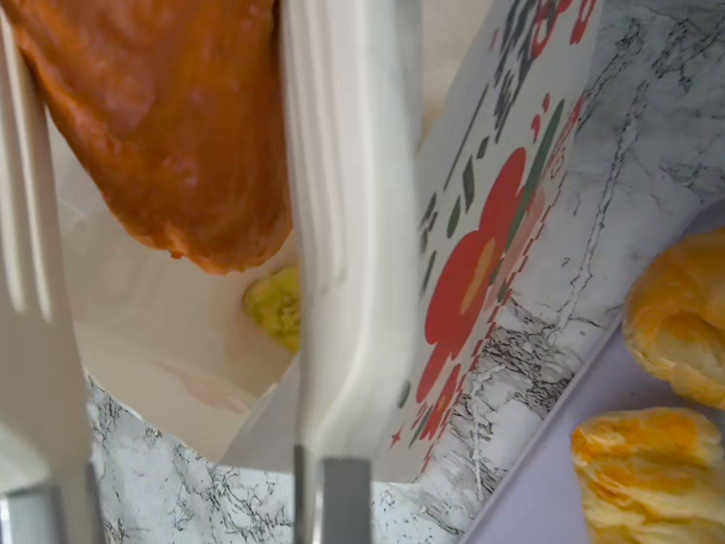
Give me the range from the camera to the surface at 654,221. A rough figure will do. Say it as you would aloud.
thirty-seven centimetres
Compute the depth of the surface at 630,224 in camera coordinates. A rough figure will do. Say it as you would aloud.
thirty-seven centimetres
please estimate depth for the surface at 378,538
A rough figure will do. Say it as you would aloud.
thirty-three centimetres
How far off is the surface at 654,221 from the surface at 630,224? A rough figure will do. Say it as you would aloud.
one centimetre
